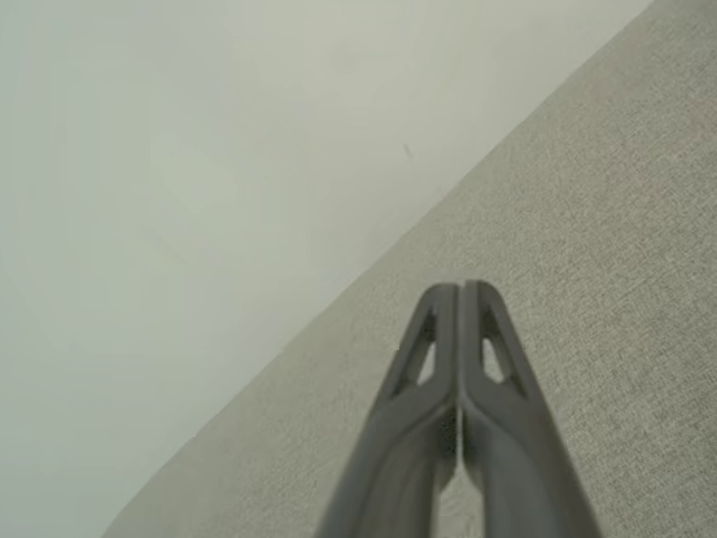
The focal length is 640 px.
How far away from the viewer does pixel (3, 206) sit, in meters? 0.756
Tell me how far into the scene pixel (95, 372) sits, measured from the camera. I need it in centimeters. 87.9
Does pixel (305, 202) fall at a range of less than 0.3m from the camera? no
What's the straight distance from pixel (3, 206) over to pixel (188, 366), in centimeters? 27.3
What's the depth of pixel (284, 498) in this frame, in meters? 0.387
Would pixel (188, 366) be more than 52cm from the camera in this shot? yes
